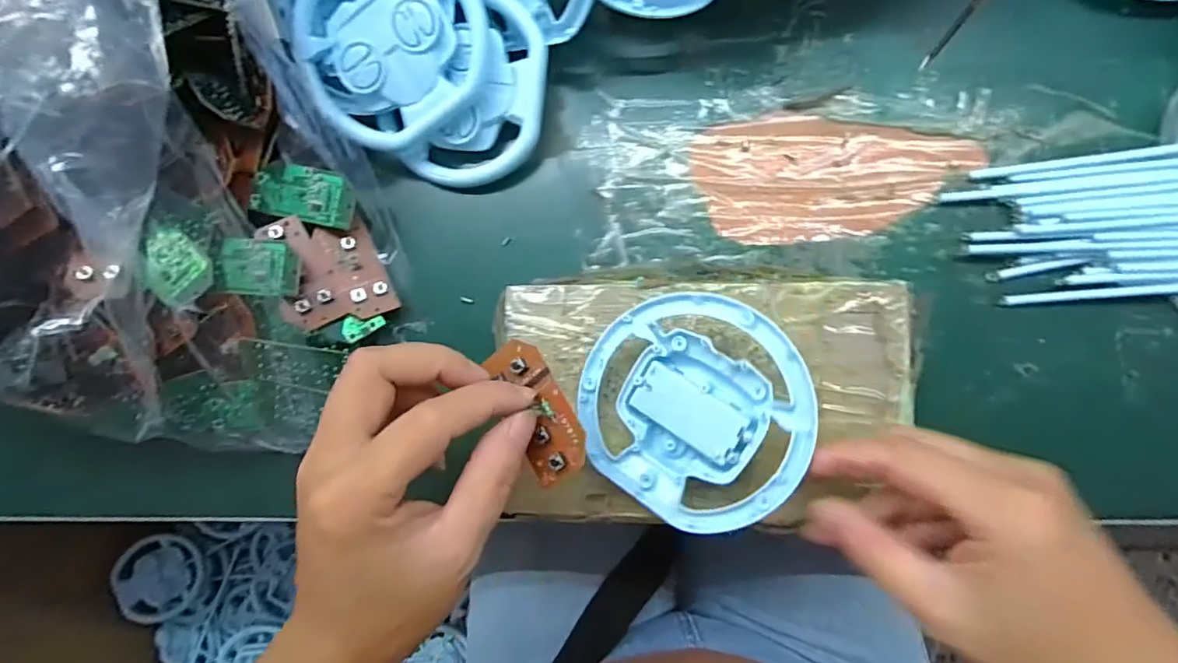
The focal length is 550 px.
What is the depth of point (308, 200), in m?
0.301
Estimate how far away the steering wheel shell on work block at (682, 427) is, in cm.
25.8
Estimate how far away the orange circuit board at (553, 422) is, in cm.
22.5
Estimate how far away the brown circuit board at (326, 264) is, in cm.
30.1
